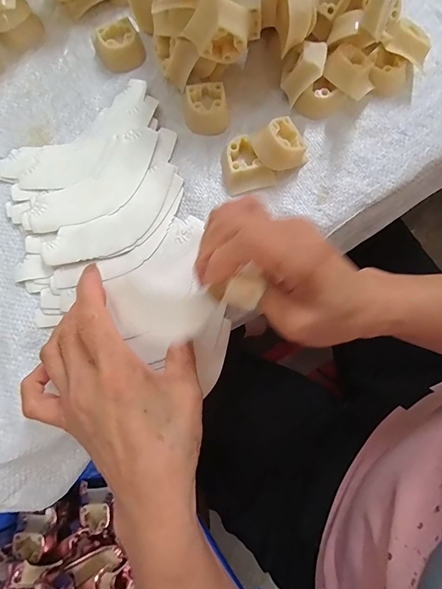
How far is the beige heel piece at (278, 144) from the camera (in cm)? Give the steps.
Edge pixels: (272, 119), (299, 167)
Physical span ≈ 4.3 cm
Span in the image = √((299 - 272)² + (167 - 119)²) = 55 px
Focal length ≈ 350 px
Depth = focal length · physical span / span in the image = 350 · 4.3 / 55 = 27.4 cm
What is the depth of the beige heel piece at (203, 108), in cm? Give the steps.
Edge pixels: (206, 82), (206, 135)
Physical span ≈ 4.4 cm
Span in the image = 135 - 82 = 53 px
Depth = focal length · physical span / span in the image = 350 · 4.4 / 53 = 29.1 cm
